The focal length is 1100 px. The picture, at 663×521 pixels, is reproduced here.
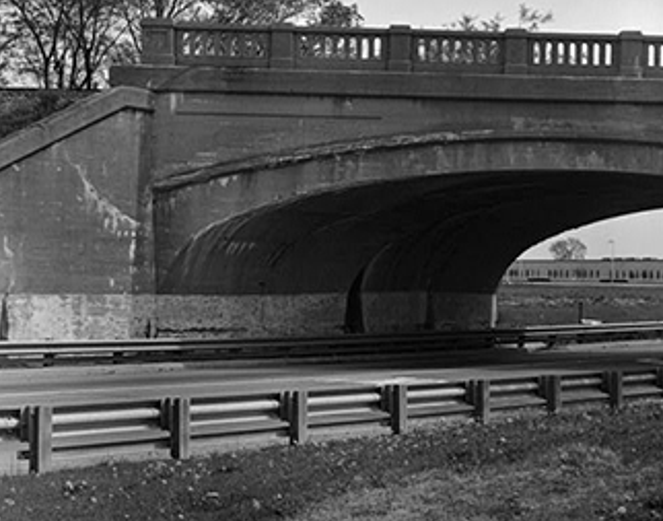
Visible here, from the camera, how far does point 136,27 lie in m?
39.4

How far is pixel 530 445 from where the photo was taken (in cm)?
1079

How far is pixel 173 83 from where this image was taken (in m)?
28.2

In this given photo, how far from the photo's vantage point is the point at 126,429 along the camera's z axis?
10986 millimetres

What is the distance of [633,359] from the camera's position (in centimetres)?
2717

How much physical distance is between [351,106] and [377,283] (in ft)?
32.5

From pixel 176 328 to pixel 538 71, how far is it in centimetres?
1128

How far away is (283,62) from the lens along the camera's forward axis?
2836cm

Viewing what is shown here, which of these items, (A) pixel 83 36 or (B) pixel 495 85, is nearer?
(B) pixel 495 85

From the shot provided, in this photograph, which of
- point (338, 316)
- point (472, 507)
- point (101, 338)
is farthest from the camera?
point (338, 316)

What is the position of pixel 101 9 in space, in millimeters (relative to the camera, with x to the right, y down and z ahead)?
(-7748, -8500, 38564)

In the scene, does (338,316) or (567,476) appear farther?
(338,316)

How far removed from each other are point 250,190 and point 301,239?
412cm

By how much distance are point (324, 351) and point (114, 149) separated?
7.25 m

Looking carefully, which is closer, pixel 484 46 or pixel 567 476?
pixel 567 476

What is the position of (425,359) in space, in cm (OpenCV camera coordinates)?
(243, 257, 2851)

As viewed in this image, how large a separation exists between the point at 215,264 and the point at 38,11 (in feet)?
45.5

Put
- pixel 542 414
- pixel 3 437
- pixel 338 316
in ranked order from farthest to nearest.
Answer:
pixel 338 316 → pixel 542 414 → pixel 3 437

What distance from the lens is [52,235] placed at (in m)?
26.4

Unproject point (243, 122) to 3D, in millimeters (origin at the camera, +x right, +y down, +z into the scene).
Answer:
(-2182, -3459, 28187)

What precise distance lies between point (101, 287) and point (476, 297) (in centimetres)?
2009

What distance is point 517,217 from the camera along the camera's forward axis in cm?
3970

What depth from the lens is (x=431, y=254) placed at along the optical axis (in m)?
39.3
